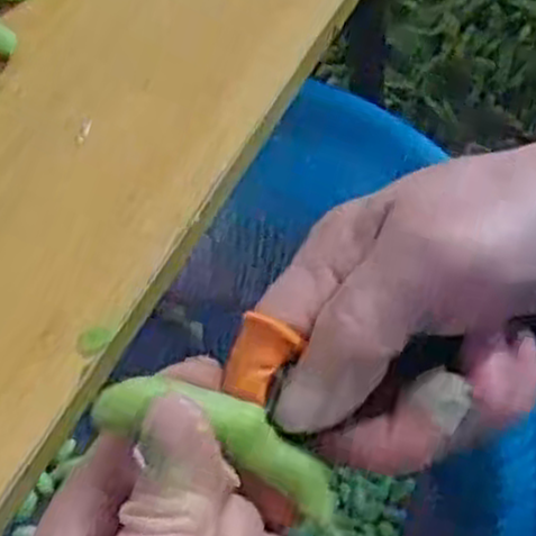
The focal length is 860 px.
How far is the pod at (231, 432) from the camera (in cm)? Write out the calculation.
Edges: (100, 392), (334, 497)
Physical span ≈ 6.5 cm
Apparent span = √((334 - 100)² + (497 - 392)²) = 256 px
Depth = focal length × physical span / apparent span = 860 × 6.5 / 256 = 21.8 cm
